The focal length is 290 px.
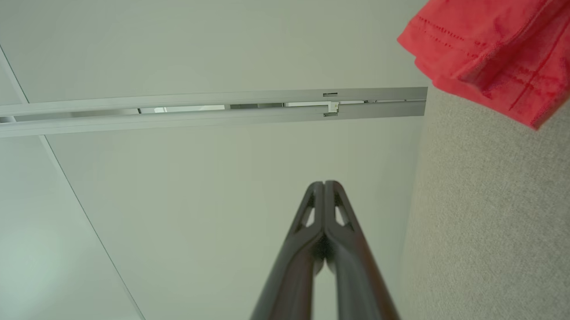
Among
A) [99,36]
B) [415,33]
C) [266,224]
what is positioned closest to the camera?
[415,33]

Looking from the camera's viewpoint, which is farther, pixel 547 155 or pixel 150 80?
pixel 150 80

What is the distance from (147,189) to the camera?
18.34 inches

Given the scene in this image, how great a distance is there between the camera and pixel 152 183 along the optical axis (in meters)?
0.461

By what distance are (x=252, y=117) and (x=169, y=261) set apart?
0.319m

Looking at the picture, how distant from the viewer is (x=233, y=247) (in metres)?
0.511

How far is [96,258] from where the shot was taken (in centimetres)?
54.4

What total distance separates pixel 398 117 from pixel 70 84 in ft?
1.478

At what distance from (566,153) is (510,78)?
0.069 meters

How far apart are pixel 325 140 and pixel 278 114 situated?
0.280ft

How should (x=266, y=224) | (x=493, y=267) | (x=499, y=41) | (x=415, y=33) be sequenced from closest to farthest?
(x=499, y=41)
(x=415, y=33)
(x=493, y=267)
(x=266, y=224)

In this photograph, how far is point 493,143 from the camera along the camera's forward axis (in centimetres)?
17.6

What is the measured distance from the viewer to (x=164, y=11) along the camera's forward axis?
357mm

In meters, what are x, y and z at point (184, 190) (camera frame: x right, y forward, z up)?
(-0.155, 0.464, -0.048)

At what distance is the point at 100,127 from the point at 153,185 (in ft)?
0.354

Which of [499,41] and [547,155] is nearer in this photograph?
[499,41]

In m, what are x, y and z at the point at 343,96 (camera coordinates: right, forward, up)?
(0.080, 0.391, 0.088)

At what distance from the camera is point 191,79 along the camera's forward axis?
38.8cm

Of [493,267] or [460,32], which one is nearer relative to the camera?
[460,32]

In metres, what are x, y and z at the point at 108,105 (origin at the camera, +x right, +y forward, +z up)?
(-0.233, 0.403, 0.072)

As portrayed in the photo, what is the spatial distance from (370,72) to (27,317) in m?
0.850

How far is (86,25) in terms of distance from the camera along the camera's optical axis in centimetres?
36.8

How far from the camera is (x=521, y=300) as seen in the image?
6.11 inches
